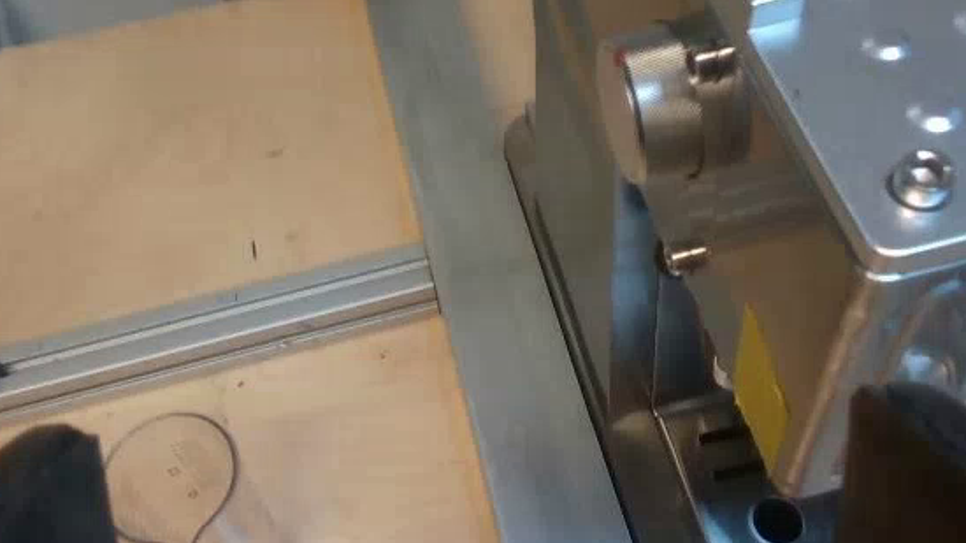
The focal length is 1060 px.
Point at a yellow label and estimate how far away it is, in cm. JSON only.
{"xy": [761, 401], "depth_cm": 24.4}
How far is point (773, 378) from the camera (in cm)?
23.2
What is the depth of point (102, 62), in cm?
71.0
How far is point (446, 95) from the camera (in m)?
0.586
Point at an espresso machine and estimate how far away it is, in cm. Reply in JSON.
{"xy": [749, 167], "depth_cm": 21.9}
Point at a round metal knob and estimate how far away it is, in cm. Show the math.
Location: (647, 94)
Opposite edges: (632, 36), (668, 176)
Size in pixels = √((668 - 632)² + (176 - 36)²) = 145 px
Real size ≈ 3.3 cm
Depth = focal length · real size / size in pixels = 1060 · 3.3 / 145 = 24.1 cm
